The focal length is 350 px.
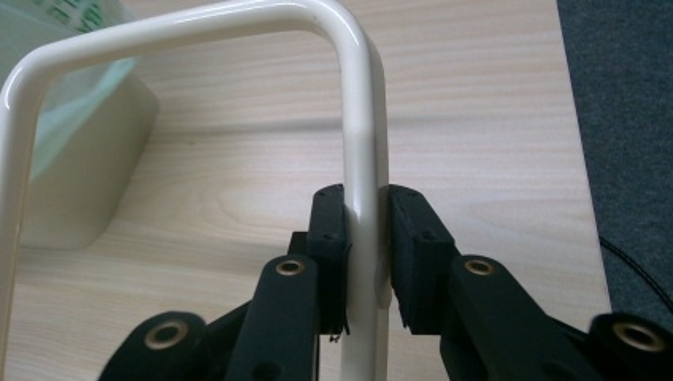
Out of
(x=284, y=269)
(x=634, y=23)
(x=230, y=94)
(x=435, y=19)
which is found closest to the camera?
(x=284, y=269)

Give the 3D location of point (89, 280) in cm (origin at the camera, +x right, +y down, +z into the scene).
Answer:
(-16.2, 5.9, 22.6)

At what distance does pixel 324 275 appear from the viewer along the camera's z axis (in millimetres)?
76

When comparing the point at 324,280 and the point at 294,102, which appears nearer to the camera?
the point at 324,280

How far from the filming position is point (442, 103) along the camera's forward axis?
21.7 cm

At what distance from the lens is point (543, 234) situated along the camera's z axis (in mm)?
169

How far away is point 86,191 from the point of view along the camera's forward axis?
0.744 feet

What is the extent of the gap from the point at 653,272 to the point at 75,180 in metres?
0.970

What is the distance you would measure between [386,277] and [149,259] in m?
0.185

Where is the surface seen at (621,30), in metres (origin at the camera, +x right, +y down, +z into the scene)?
(0.785, -0.438, 0.942)

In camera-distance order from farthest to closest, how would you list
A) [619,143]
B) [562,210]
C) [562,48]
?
[619,143] → [562,48] → [562,210]

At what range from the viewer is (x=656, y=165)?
2.556 ft

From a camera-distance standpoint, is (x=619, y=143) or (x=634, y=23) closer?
(x=619, y=143)

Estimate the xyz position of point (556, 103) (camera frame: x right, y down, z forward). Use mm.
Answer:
(127, -49, 197)

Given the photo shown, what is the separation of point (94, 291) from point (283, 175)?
0.143 metres

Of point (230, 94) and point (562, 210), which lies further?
point (230, 94)

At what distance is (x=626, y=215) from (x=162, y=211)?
3.026 ft

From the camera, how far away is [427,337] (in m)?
0.162

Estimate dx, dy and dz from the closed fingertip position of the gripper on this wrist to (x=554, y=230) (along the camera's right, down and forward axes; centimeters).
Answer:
(9.8, 1.3, 5.6)

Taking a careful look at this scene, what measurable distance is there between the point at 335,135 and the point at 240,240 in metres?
0.090

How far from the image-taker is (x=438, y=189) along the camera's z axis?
193mm

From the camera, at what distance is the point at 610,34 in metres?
0.947

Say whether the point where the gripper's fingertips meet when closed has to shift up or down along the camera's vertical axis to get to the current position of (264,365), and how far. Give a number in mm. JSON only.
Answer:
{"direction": "down", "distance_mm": 18}

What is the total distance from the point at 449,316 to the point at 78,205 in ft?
0.800

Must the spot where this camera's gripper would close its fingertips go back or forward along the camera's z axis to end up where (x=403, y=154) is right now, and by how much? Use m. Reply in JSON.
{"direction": "forward", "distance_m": 0.095}

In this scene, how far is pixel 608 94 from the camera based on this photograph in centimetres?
87.5

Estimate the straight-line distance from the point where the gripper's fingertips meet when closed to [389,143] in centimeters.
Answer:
11.0
